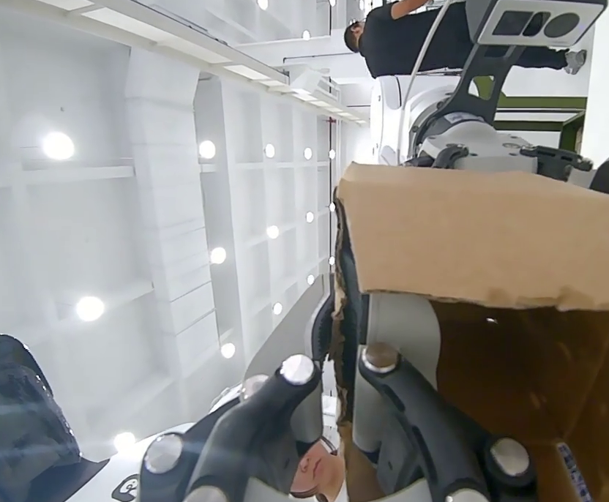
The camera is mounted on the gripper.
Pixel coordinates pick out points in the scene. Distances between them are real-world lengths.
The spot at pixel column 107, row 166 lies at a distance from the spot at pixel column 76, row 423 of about 2.86 m.
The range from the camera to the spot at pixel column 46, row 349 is 3.79 m.
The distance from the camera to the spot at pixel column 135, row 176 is 4.47 m.
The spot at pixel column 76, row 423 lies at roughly 3.95 m from the camera.
